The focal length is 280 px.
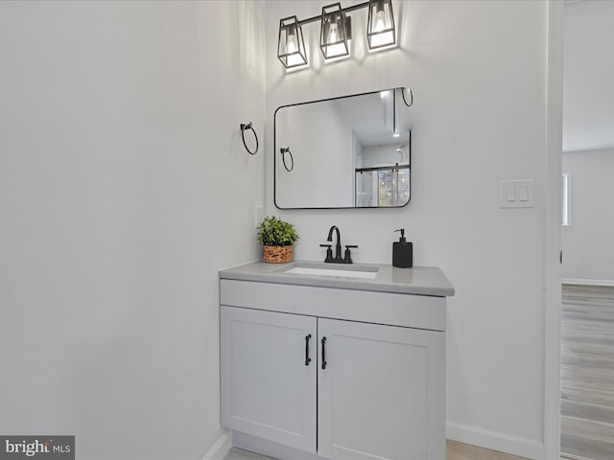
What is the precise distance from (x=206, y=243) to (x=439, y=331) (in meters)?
1.06

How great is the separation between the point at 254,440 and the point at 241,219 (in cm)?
115

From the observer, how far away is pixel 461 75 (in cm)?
150

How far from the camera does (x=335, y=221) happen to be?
1761 mm

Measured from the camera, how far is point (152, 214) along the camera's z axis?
1.05 m

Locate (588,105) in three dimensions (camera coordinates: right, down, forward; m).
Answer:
(3.56, -1.57, 3.57)

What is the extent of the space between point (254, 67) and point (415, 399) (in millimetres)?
1945

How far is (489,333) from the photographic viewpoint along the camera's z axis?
4.80 feet

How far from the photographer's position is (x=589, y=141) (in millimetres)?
4918

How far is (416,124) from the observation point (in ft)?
5.19

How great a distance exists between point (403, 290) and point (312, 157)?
1.05 meters

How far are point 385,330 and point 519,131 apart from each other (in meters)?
1.19

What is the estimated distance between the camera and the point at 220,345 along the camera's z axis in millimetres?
1420

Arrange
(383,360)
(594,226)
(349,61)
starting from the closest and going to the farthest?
(383,360) → (349,61) → (594,226)

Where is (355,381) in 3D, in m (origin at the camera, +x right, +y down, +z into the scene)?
(0.20, 0.64, 1.19)

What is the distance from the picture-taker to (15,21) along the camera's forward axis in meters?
0.68

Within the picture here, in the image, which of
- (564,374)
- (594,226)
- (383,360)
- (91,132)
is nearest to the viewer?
(91,132)

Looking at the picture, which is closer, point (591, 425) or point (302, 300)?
point (302, 300)

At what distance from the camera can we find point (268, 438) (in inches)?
52.3

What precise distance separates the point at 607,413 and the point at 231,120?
275cm

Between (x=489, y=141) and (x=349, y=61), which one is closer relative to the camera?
(x=489, y=141)

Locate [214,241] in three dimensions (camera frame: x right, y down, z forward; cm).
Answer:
(-46, 6, 140)
